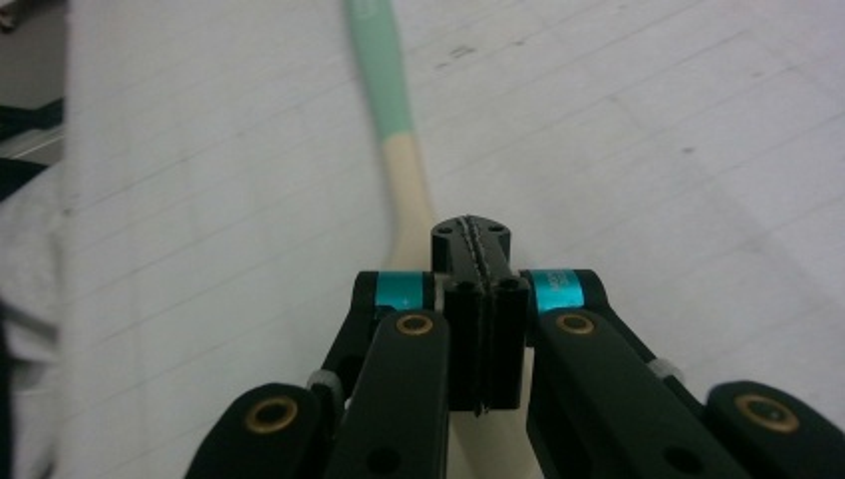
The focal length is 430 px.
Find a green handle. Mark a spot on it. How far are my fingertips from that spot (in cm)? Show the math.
Where the fingertips would meet: pixel (455, 272), depth ≈ 11.2 cm
Green handle: pixel (373, 62), depth ≈ 16.5 cm
Ahead = object depth − fingertip depth = 16.5 − 11.2 = 5.3 cm
Right of the fingertips ≈ -2.7 cm
Down from the fingertips ≈ -7.6 cm
Straight-line distance = √(ahead² + right² + down²) = √(5.3² + (-2.7)² + (-7.6)²) = 9.7 cm
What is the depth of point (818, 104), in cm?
11.9
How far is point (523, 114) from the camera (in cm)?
14.0
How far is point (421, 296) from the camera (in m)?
0.083
